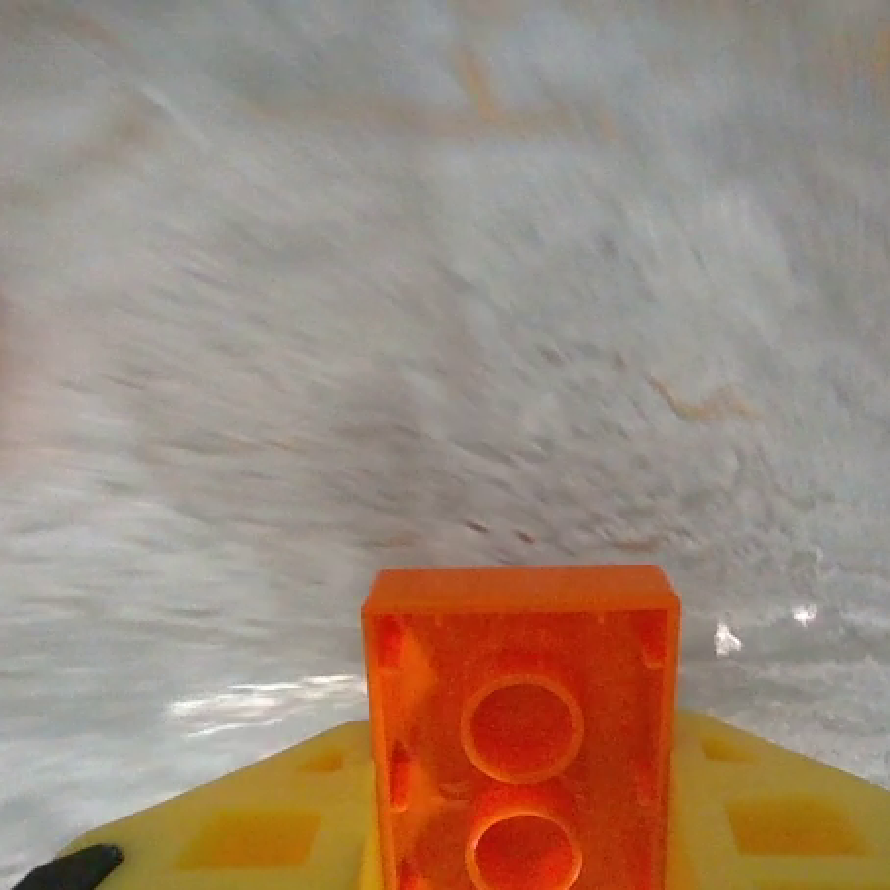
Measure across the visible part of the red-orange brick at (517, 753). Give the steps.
True size ≈ 3.2 cm
Edges: (375, 753), (669, 753)
Size in the image = 669 - 375 = 294 px
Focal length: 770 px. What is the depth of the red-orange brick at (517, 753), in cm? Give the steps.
Depth = focal length × true size / size in the image = 770 × 3.2 / 294 = 8.4 cm
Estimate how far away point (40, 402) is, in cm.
10.9
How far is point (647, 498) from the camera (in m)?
0.11
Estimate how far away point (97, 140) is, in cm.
10.2
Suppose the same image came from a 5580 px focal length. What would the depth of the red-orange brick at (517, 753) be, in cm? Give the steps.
Depth = focal length × true size / size in the image = 5580 × 3.2 / 294 = 60.7 cm
